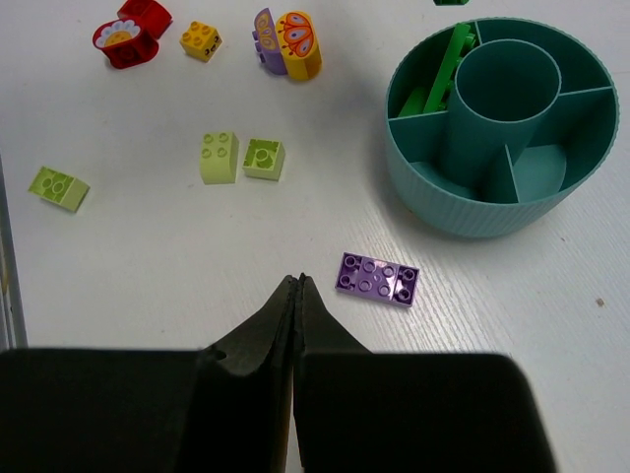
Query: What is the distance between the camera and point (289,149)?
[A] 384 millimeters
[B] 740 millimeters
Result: A
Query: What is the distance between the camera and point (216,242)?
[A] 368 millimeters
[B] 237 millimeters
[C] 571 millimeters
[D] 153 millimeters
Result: A
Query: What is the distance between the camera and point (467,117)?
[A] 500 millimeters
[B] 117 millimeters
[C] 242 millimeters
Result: C
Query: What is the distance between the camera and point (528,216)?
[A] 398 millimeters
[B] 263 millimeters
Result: B
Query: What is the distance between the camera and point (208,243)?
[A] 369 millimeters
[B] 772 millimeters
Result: A
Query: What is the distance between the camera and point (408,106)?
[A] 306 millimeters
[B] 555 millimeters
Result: A
